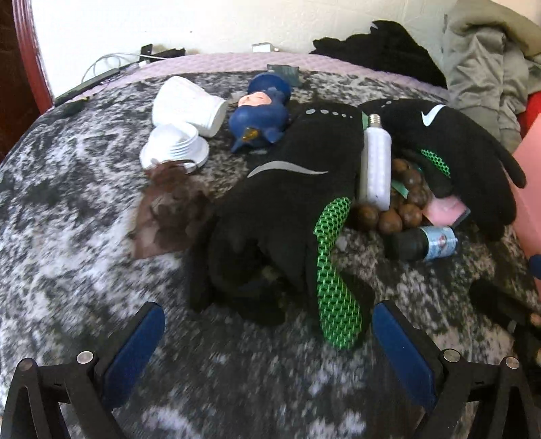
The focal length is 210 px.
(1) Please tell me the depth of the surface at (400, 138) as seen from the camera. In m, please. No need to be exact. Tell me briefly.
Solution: Maybe 0.18 meters.
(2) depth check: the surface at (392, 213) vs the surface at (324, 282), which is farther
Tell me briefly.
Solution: The surface at (392, 213).
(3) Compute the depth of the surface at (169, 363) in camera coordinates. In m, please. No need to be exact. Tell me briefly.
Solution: 0.10 meters, roughly.
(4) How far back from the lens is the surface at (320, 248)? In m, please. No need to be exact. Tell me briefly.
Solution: 0.11 meters.
